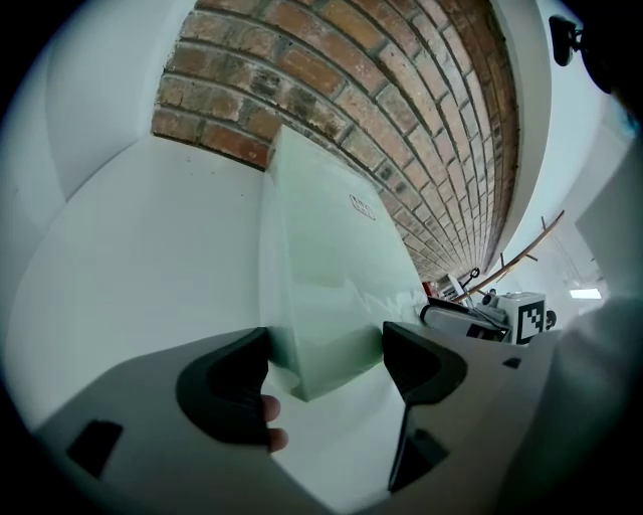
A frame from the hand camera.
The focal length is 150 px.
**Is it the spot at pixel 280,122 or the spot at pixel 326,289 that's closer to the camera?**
That would be the spot at pixel 326,289.

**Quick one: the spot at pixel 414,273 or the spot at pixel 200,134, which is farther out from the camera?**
The spot at pixel 200,134 sits farther back.

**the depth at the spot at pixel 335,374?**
It's 2.6 inches away.

